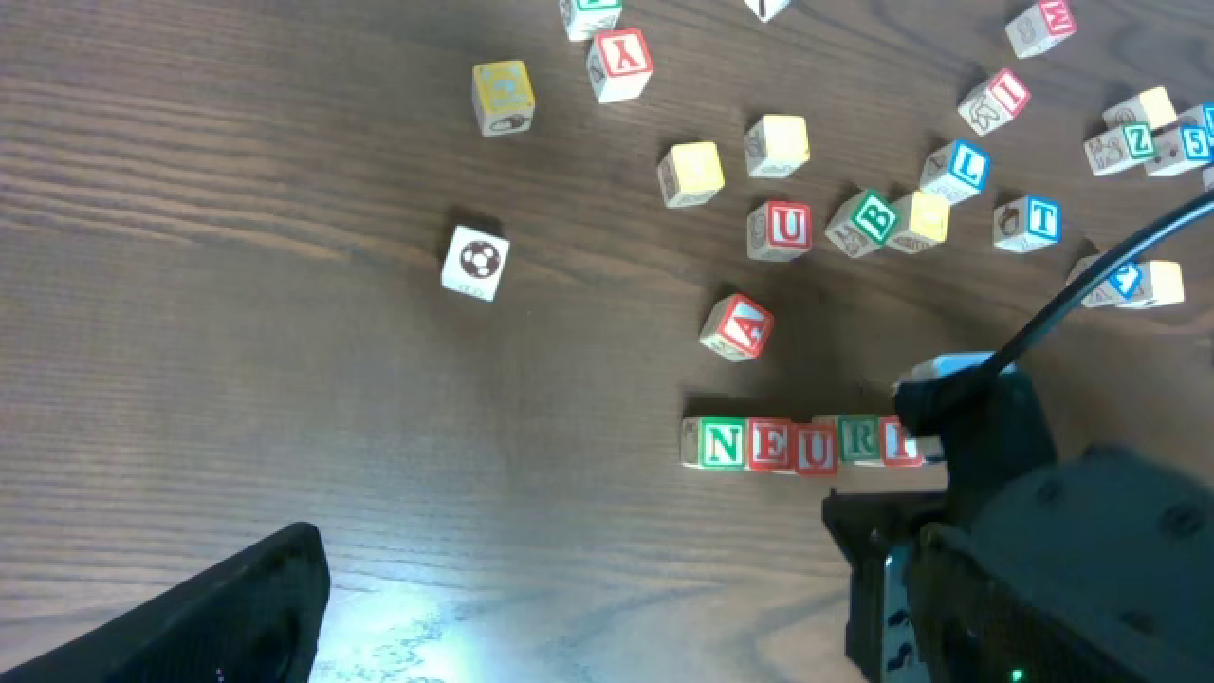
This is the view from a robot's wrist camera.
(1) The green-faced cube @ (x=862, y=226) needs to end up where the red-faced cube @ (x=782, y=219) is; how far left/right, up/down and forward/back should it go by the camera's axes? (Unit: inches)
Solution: left by 2.2, then up by 0.1, then back by 0.5
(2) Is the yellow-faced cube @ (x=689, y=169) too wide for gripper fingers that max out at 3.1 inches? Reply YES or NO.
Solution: NO
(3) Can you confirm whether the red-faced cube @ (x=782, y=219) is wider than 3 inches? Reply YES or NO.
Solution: NO
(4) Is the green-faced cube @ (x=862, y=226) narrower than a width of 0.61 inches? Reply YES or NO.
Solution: NO
